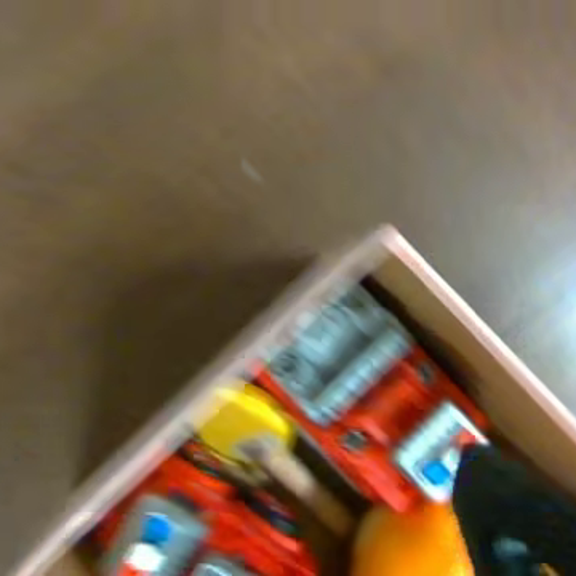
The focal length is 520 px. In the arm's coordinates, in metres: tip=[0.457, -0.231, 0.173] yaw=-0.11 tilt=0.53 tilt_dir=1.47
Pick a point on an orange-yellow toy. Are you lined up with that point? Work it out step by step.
Orange-yellow toy: at (408, 543)
Where the gripper would land: (219, 406)
Offset right in the image ≈ 0.080 m
Offset up in the image ≈ -0.062 m
Image right, in the arm's axes = (cos(yaw), sin(yaw)) = (cos(-0.11), sin(-0.11)) = (0.994, -0.110)
Image up, in the arm's axes = (-sin(yaw), cos(yaw)) = (0.110, 0.994)
Move = offset right · image right + offset up · image up = 0.080 · (0.994, -0.110) + (-0.062) · (0.110, 0.994) = (0.073, -0.070) m
Goal = tip + move = (0.457, -0.231) + (0.073, -0.070) = (0.530, -0.301) m
Distance to move = √(0.073² + (-0.070)²) = 0.101 m
Lined up (within 0.02 m)? 0.101 ≥ 0.02, so no
